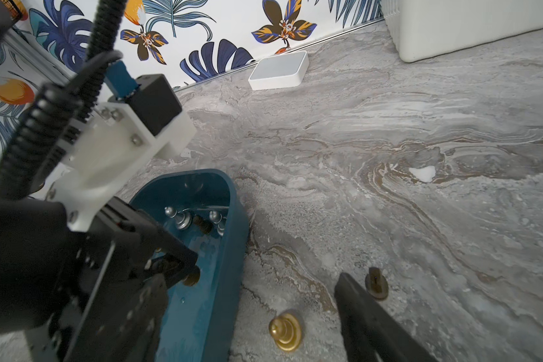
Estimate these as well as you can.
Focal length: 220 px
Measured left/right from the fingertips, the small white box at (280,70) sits 4.9 cm right.
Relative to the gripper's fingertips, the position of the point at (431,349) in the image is lower.
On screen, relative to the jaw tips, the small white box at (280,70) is higher.
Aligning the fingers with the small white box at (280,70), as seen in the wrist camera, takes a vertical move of 4.8 cm up.
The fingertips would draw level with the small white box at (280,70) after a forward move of 37.5 cm.
